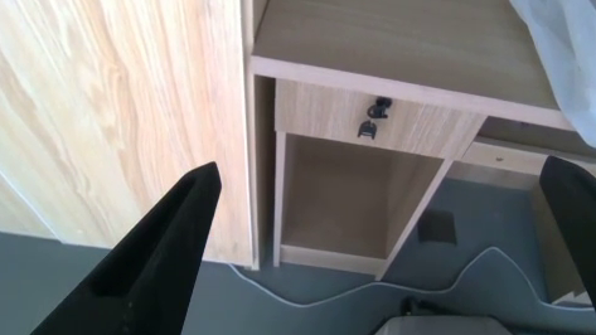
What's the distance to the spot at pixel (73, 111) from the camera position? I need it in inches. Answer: Around 25 in.
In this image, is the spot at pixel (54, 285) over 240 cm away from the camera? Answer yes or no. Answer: No.
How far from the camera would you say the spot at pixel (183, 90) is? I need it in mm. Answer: Around 570 mm.
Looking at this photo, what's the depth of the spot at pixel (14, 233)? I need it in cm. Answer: Around 110 cm.
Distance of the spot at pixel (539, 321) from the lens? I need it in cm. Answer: Around 102 cm.
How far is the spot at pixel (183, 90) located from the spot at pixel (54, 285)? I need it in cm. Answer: Around 74 cm.
